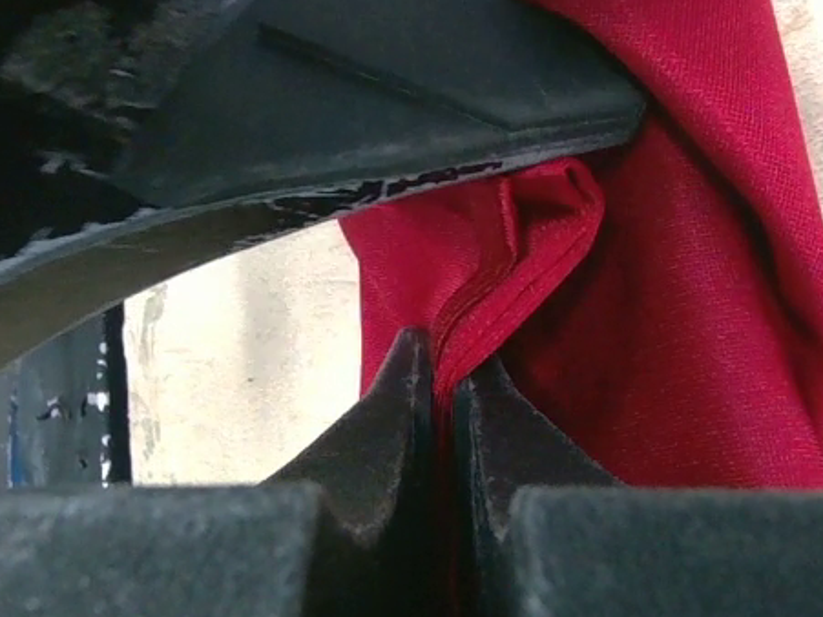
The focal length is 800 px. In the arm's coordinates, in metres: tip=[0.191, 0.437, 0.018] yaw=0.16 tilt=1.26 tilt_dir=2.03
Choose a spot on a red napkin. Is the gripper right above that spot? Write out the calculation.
Red napkin: at (628, 265)
Spot straight below the gripper: (444, 342)
Gap right in the image ≈ 0.042 m
Gap up in the image ≈ 0.007 m
Image right, in the arm's axes = (cos(yaw), sin(yaw)) = (cos(0.16), sin(0.16)) = (0.987, 0.159)
Image up, in the arm's axes = (-sin(yaw), cos(yaw)) = (-0.159, 0.987)
Move = gap right · image right + gap up · image up = 0.042 · (0.987, 0.159) + 0.007 · (-0.159, 0.987) = (0.040, 0.014) m
Target = tip + move = (0.191, 0.437) + (0.040, 0.014) = (0.231, 0.451) m
Distance to move = √(0.040² + 0.014²) = 0.042 m
Lined up (within 0.02 m)? 0.042 ≥ 0.02, so no
